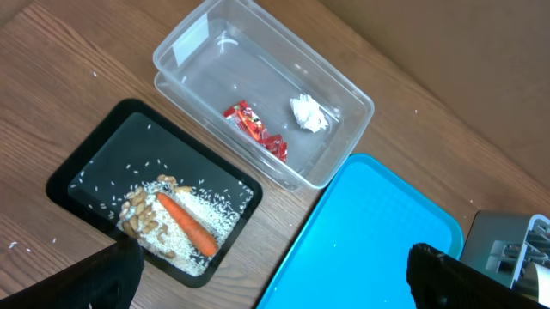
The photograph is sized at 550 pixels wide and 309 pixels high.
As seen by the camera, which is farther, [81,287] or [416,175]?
[416,175]

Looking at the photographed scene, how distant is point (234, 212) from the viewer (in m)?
0.471

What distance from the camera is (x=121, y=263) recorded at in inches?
3.28

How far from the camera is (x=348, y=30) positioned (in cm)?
60.8

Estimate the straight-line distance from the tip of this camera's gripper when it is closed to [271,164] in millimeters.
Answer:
354

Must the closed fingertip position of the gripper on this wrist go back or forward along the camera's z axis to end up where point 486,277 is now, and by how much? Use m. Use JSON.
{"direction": "back", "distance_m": 0.027}

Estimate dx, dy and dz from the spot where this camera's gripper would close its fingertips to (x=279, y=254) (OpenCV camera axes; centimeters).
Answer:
(0.7, 13.8, 38.6)

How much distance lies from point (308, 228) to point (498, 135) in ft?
1.602

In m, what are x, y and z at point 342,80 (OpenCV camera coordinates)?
(0.108, -0.123, 0.456)

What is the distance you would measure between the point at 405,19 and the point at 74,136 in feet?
2.024

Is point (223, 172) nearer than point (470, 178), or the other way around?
point (223, 172)

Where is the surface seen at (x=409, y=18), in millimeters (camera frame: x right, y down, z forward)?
(252, -259, 524)

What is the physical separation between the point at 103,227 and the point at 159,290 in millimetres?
129

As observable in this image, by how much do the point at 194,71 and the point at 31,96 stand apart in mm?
252

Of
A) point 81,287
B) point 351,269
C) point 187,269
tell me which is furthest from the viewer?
point 351,269

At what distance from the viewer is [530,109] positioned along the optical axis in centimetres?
52.6

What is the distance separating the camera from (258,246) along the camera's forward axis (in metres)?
0.475

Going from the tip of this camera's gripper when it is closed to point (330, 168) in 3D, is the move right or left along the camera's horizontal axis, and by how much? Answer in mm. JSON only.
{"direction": "right", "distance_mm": 85}

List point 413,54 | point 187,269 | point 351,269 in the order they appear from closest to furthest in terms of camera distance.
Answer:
point 187,269 → point 351,269 → point 413,54

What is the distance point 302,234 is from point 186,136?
0.859ft

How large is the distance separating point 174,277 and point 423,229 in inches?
18.52

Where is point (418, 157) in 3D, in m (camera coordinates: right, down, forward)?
(0.303, 0.005, 0.590)

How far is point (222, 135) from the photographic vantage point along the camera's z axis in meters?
0.486

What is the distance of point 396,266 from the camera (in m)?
0.527

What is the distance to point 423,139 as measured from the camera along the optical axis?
60.2 centimetres

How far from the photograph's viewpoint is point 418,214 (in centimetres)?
56.0
